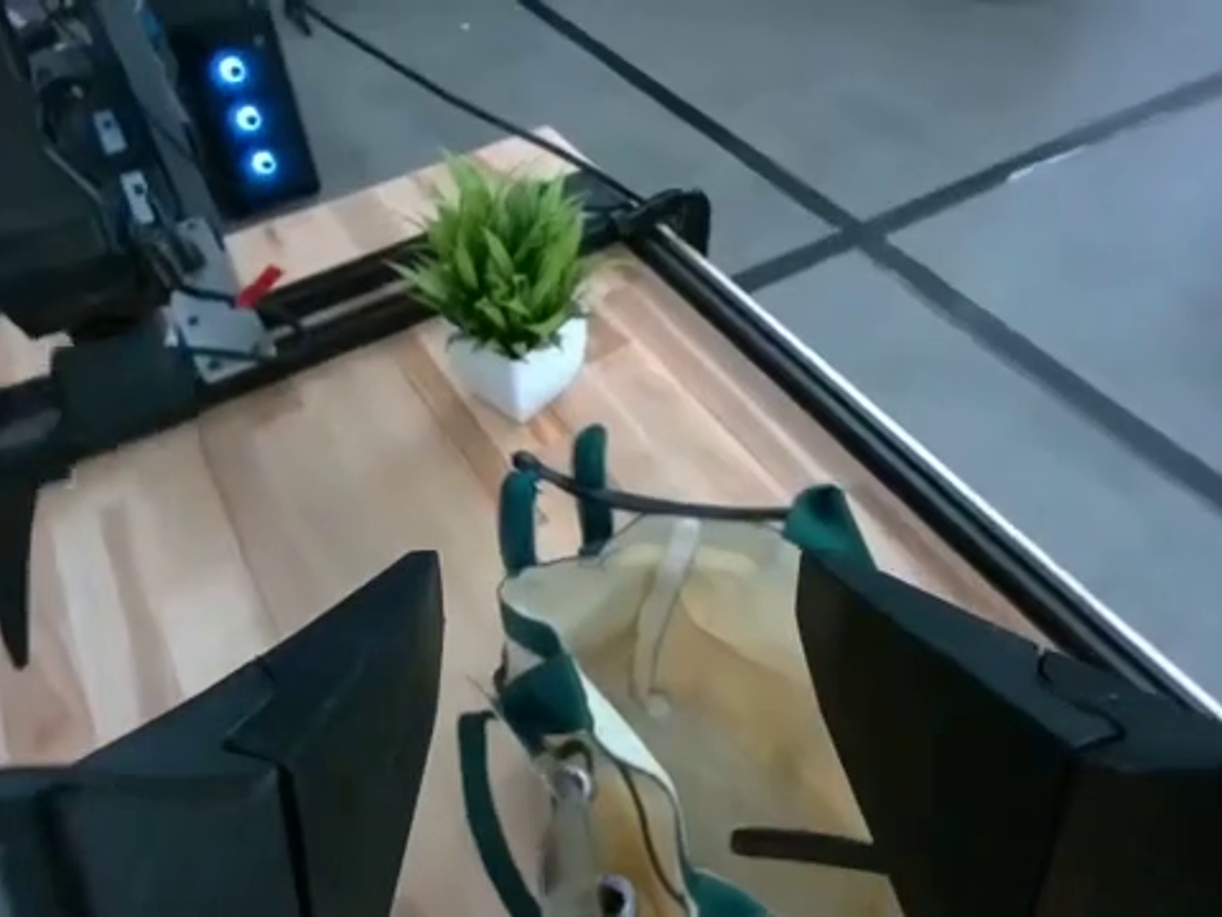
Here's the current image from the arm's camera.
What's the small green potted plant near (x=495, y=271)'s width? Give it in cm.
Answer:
9.4 cm.
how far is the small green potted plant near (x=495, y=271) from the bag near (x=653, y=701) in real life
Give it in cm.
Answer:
23.7 cm.
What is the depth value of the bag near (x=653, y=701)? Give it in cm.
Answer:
39.9 cm.
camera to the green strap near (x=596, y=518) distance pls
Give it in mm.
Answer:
320 mm.
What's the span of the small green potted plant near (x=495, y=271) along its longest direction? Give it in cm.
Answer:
14.5 cm.
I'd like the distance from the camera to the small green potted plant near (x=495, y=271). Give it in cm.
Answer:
44.7 cm.
